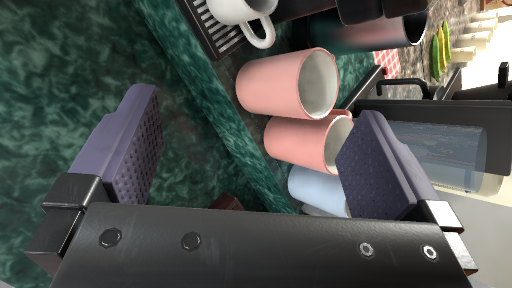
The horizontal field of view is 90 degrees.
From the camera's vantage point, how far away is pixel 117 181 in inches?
3.09

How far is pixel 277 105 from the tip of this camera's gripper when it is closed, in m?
0.185

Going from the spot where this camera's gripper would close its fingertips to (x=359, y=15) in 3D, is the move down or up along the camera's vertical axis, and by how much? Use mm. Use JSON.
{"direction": "up", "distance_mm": 91}

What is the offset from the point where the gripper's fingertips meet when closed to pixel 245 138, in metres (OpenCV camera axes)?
(-0.018, -0.001, 0.282)

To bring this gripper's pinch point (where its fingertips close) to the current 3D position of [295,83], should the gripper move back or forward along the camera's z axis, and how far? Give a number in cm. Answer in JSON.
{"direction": "forward", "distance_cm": 14.3}

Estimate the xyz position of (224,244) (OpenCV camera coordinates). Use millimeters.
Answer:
(-7, 24, 61)

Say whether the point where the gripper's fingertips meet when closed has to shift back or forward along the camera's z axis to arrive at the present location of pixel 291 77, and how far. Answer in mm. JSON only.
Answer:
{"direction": "forward", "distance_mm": 147}

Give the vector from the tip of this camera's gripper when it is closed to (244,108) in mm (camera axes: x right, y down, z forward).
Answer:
(-18, -43, 243)

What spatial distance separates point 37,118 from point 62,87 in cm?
4.7

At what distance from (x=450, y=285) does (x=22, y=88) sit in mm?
407

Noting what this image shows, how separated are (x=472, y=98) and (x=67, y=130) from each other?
61.6cm

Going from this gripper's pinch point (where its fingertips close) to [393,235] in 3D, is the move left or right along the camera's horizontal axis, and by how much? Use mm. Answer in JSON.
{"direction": "right", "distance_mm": 36}

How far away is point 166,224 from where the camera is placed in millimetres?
62

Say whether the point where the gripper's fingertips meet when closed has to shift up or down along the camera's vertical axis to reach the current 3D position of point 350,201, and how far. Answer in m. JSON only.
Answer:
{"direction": "down", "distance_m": 0.036}

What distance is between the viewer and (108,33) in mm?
346

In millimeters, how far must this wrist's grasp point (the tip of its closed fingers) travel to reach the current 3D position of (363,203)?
60

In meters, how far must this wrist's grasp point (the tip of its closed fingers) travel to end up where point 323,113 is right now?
0.205

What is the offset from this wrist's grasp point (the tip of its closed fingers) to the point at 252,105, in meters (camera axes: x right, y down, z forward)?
(-0.006, -0.044, 0.219)

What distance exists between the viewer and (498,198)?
2.794ft

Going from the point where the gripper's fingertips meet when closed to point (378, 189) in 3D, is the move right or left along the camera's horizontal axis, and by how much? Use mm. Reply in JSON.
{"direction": "right", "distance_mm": 49}
